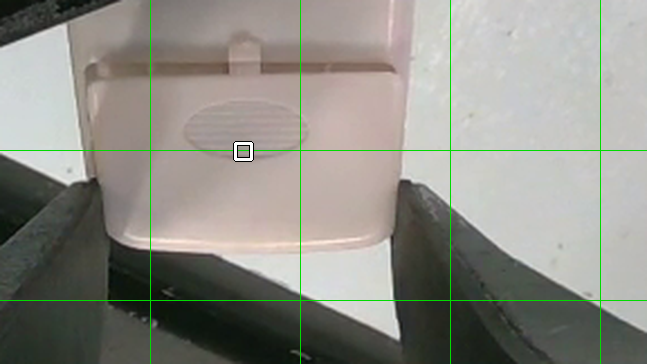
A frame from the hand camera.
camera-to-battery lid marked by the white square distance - 13.8 cm.
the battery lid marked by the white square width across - 4.8 cm.
